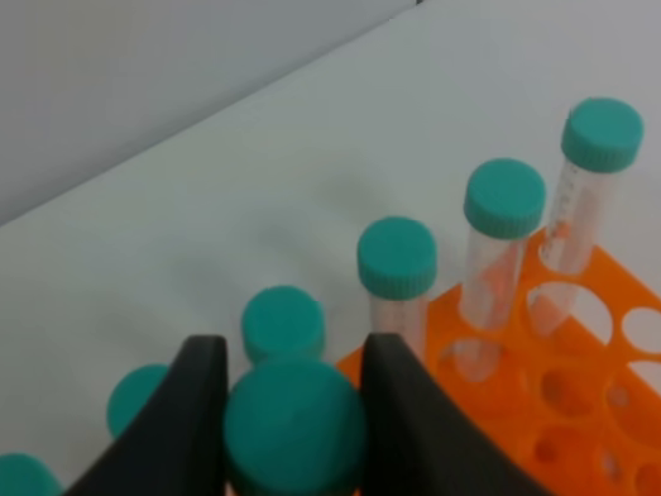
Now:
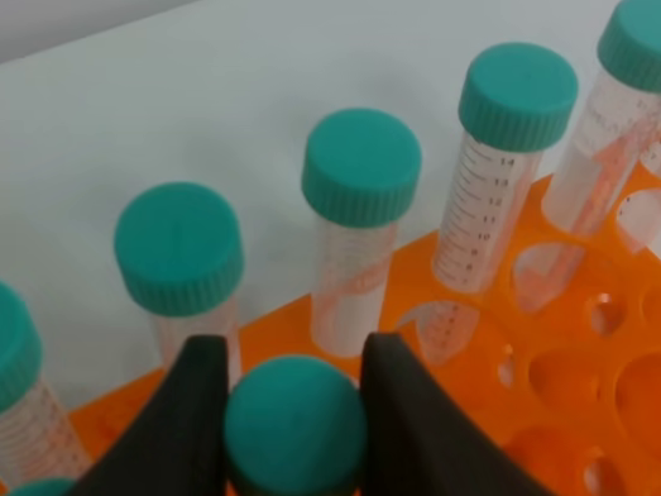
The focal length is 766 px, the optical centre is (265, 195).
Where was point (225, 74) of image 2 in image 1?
[214, 190]
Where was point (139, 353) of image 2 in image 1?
hidden
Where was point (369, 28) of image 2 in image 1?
[333, 129]
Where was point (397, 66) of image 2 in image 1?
[360, 162]
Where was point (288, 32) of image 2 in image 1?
[264, 143]
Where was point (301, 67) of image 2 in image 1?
[278, 175]
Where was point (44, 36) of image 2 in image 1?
[58, 177]
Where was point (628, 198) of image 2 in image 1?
[536, 286]
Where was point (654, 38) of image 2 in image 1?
[496, 202]
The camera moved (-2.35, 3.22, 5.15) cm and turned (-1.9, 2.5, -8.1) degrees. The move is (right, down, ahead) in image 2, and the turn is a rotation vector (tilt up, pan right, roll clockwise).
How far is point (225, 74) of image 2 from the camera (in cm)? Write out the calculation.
Same point in image 1: (214, 190)
Lens distortion: small
Corrected for the turn = (214, 190) rotated by (1.9, -2.5, 8.1) degrees = (183, 155)
Shift in y = 155 - 74 = 81 px
Pixels from centre = 155 - 195 = -40 px
Depth = (focal length · move down - pixels from centre · move ahead) / shift = (766 · 3.22 - (-40) · 5.15) / 81 = (2466.52 - (-206)) / 81 = 2672.52 / 81 = 33.0 cm
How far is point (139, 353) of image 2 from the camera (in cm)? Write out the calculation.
Same point in image 1: hidden, so can't triangulate
Depth ≈ 23.9 cm
